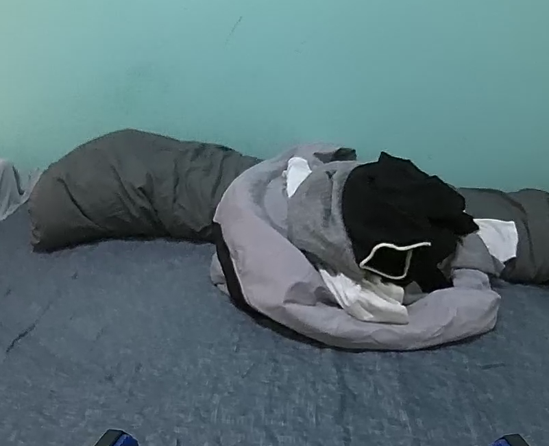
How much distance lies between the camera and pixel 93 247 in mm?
961

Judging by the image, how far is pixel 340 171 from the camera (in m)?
0.85

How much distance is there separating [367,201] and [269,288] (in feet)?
0.77

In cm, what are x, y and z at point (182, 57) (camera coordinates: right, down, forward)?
(-28.5, -52.0, 122.6)

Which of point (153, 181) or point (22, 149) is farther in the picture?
point (22, 149)

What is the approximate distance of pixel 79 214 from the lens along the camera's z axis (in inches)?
36.82

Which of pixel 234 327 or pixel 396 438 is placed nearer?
pixel 396 438

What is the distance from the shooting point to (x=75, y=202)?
3.060 feet

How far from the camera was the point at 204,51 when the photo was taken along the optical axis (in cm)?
121.5

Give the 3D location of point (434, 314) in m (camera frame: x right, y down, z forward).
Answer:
(0.294, 0.162, 0.728)

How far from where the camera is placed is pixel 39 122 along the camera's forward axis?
1.31 meters

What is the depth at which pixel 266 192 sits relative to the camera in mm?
924

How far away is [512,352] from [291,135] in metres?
0.87

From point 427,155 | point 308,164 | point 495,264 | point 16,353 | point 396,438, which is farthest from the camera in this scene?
point 427,155

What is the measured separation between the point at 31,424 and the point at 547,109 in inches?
60.03

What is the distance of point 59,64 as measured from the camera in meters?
1.25

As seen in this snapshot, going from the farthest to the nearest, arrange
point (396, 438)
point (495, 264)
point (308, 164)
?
point (308, 164) > point (495, 264) > point (396, 438)

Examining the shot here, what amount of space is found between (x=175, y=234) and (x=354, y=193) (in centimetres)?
45.1

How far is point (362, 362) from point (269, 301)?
18.4 cm

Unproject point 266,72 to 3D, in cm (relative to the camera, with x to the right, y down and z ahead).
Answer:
(-2.9, -45.5, 122.2)

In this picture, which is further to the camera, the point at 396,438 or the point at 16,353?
the point at 16,353

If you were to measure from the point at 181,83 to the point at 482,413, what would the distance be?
1.18 m

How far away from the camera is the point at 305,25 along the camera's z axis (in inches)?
45.93
